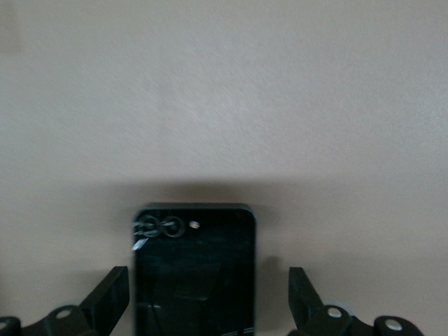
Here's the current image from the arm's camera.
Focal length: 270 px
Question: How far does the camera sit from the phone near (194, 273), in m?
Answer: 0.147 metres from the camera.

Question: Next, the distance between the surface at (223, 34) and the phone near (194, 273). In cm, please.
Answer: Estimated: 14.0 centimetres.

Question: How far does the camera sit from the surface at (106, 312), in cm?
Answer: About 12.3 centimetres.

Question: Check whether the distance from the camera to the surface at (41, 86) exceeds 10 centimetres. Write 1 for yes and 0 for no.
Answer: 1

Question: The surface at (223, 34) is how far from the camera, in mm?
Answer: Roughly 163 millimetres.

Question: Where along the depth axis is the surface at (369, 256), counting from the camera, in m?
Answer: 0.180 metres, roughly.

